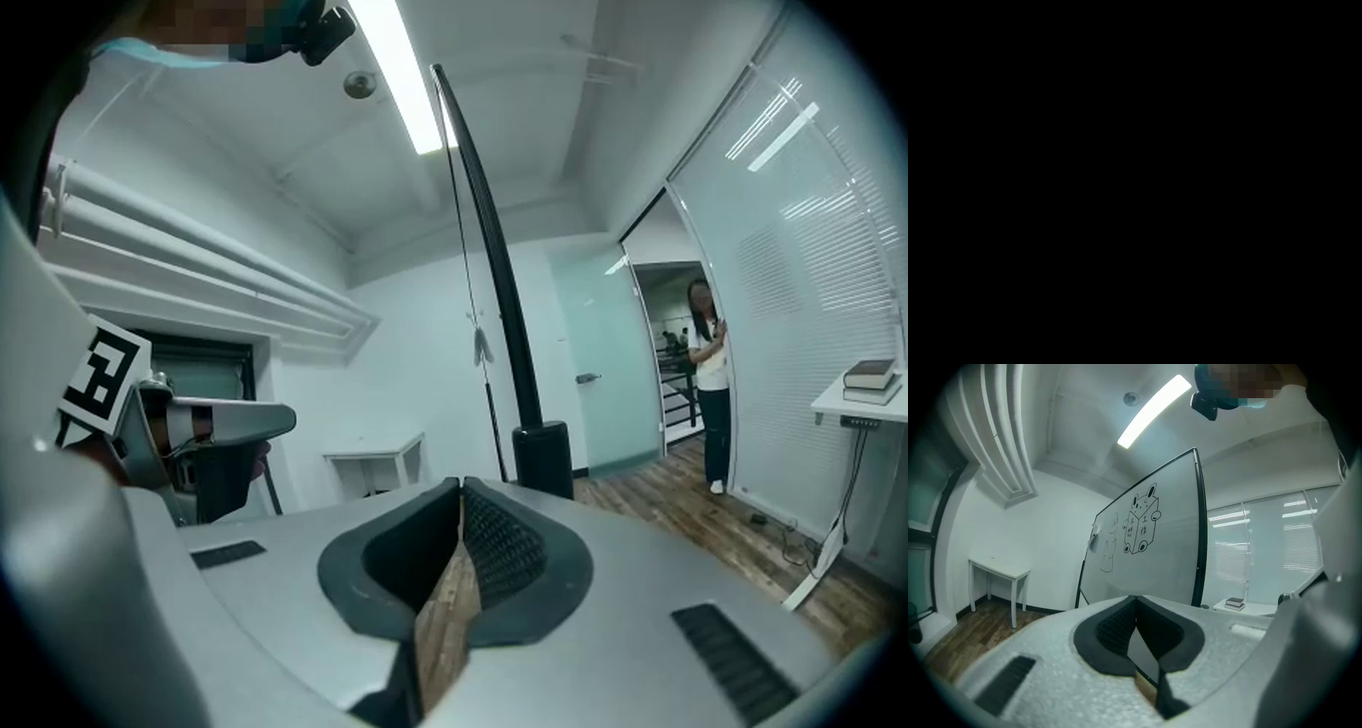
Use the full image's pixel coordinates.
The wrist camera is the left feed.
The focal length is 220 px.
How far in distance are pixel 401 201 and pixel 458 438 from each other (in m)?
2.764

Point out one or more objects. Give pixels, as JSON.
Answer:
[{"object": "person", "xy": [709, 381]}]

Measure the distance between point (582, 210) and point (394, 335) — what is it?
2579mm

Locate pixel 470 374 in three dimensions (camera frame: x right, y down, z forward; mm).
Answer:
(164, 100, 2136)

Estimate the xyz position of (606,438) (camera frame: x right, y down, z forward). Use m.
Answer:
(1.461, 0.719, 1.816)

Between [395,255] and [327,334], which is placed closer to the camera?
[327,334]

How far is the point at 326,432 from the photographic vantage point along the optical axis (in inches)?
76.55

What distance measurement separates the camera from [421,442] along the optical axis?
222.7 centimetres

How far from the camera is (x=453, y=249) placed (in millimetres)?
2328

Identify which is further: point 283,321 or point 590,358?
point 590,358

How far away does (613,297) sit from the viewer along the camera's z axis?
6.071 feet

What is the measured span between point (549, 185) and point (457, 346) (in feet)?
7.377

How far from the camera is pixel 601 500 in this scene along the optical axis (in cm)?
145.2

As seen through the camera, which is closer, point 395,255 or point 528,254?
point 528,254

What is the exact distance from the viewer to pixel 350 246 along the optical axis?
2554 mm

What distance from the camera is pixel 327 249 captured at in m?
2.199

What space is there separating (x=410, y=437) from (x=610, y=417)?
191.8cm

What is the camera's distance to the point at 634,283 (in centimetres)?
180.7
